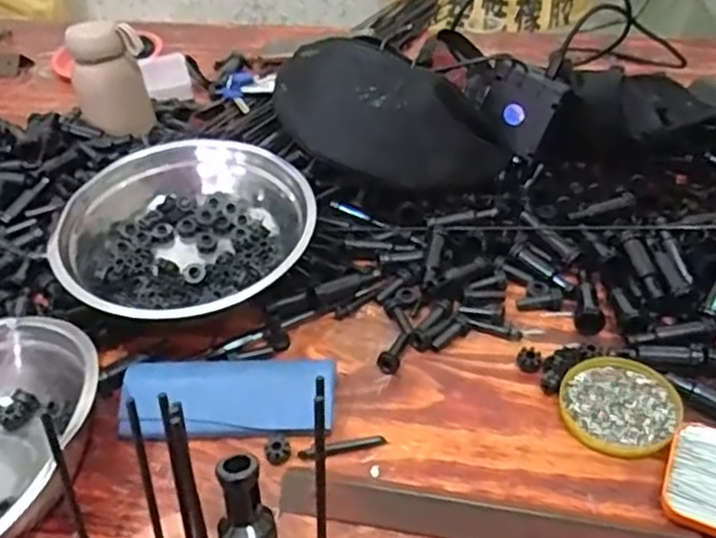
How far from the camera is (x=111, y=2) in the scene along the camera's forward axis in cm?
212.2

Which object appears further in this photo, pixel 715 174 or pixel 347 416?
pixel 715 174

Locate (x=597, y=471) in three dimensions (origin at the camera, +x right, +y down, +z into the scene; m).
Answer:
(0.166, 0.141, 0.492)

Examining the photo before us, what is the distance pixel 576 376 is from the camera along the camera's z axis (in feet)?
1.801

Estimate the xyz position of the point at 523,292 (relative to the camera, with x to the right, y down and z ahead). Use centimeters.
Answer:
(14.7, 2.1, 63.1)

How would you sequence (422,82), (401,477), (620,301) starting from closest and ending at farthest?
(401,477) < (620,301) < (422,82)

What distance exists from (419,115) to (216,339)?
27.9 centimetres

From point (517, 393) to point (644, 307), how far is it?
0.461 feet

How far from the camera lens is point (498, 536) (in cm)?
45.2

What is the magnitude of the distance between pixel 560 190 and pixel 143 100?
50.0 centimetres

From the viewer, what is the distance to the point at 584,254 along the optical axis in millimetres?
642

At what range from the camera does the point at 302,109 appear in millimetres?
711

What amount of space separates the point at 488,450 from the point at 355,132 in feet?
1.078

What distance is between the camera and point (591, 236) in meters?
0.642

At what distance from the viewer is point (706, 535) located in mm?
444

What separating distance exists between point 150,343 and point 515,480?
0.319 meters

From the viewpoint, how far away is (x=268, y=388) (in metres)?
0.558

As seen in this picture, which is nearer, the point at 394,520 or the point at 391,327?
the point at 394,520

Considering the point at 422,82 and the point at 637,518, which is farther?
the point at 422,82

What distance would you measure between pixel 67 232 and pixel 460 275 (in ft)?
1.140

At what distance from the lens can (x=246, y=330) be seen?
2.031ft

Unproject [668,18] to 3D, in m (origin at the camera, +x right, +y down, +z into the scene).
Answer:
(0.704, -0.569, 1.607)

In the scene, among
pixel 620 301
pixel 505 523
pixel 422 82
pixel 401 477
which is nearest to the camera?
pixel 505 523
